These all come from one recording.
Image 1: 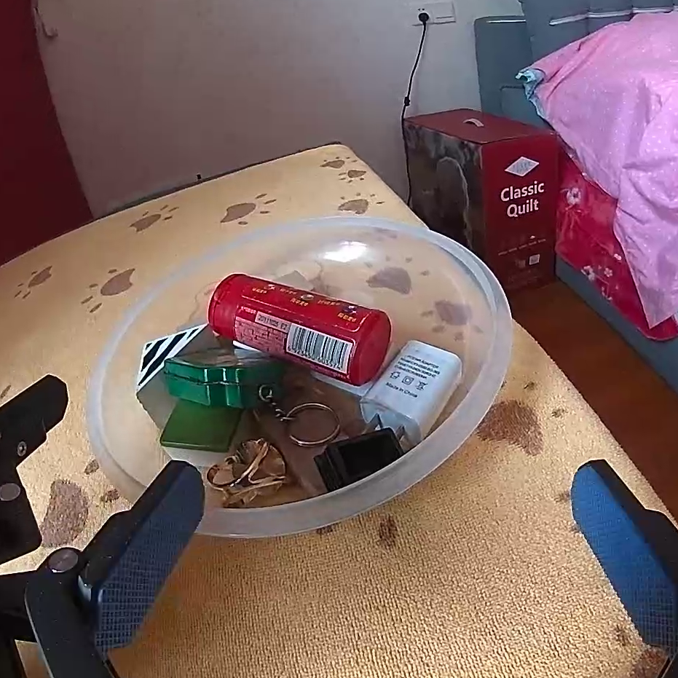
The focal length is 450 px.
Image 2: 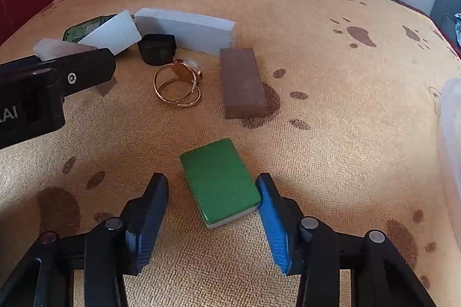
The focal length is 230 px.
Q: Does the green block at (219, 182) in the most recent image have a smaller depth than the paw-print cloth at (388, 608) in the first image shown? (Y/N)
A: Y
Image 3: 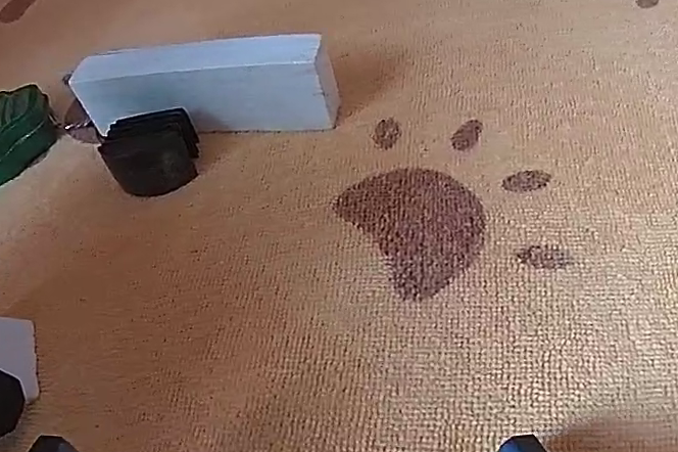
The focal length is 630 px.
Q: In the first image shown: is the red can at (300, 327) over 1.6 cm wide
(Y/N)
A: Y
